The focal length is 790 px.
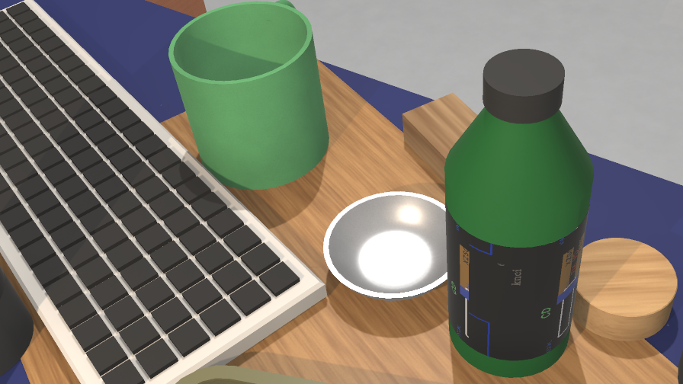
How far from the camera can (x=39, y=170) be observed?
1.707ft

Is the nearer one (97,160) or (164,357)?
(164,357)

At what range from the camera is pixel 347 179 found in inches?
19.76

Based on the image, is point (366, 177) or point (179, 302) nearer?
point (179, 302)

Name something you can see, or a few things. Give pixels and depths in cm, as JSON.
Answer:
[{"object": "cylinder", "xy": [624, 289], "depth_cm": 39.2}, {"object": "bottle", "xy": [516, 219], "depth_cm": 31.0}, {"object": "mug", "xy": [256, 111], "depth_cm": 46.1}, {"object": "keyboard", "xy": [126, 223], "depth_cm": 47.1}]

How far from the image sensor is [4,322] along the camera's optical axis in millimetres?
413

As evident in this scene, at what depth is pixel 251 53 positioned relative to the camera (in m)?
0.532

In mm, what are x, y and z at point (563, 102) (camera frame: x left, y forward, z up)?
(-502, 1788, 202)

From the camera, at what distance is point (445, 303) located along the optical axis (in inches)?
16.70

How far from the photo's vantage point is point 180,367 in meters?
0.397

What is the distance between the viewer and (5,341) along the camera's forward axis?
16.39 inches

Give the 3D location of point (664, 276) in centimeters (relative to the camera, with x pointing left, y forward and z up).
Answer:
(-16.1, 39.5, -4.2)

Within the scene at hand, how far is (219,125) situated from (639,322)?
0.839ft

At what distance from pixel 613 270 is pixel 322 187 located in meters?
0.184

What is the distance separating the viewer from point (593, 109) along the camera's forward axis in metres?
1.760

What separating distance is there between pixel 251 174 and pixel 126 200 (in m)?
0.078

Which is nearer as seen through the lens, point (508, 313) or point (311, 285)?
point (508, 313)

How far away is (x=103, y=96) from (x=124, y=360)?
0.233m
